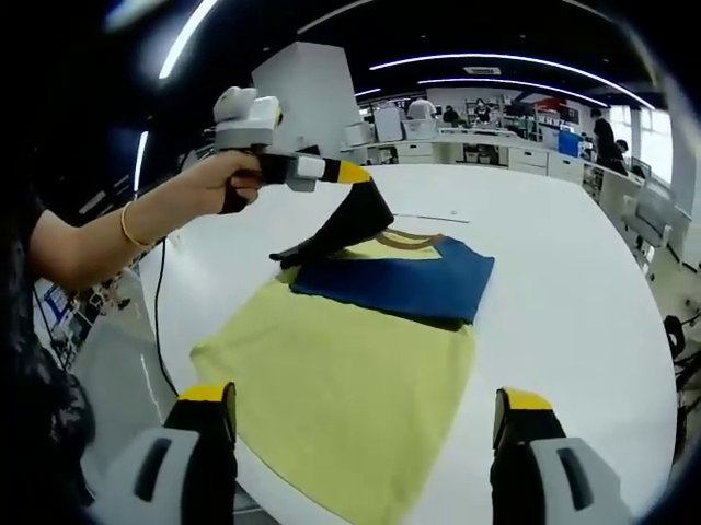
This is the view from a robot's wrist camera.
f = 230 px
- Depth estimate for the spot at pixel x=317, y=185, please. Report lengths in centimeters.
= 95.0
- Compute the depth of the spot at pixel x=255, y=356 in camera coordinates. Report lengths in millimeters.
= 281
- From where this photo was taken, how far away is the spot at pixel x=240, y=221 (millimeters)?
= 832
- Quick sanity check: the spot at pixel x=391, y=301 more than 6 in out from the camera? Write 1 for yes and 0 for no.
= 1
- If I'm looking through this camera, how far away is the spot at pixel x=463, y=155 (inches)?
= 148.3
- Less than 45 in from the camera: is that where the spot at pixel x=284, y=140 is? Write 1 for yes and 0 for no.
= 0
